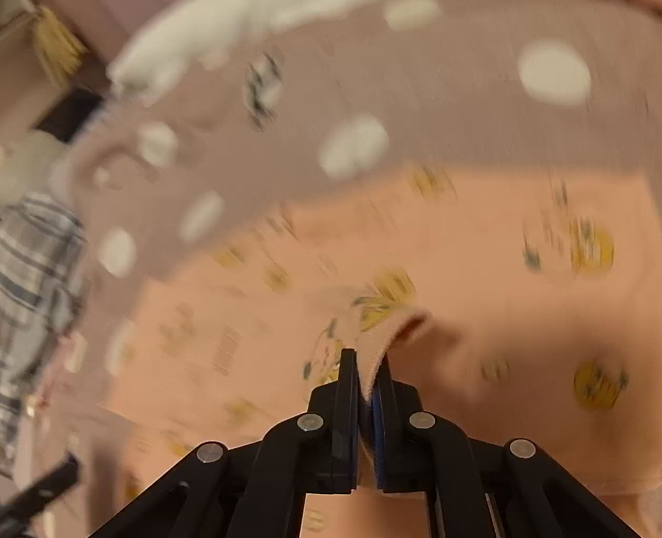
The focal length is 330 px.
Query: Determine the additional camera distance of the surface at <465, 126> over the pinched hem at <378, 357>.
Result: 12.4 cm
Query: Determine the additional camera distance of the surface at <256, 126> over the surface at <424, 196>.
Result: 18.1 cm
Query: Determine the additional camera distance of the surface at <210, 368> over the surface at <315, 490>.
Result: 15.9 cm
